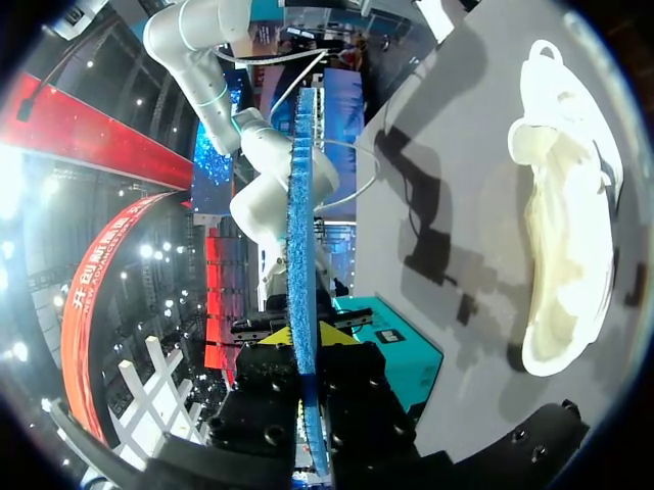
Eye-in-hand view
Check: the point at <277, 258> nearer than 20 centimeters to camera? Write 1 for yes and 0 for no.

0

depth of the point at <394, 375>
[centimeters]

30.3 centimeters or so.

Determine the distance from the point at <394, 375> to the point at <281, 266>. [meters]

My estimate is 0.263 meters.

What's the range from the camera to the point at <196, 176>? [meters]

Approximately 2.238 meters.

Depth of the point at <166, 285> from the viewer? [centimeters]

Roughly 429.8 centimeters from the viewpoint.

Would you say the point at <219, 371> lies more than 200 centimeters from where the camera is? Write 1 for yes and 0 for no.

1

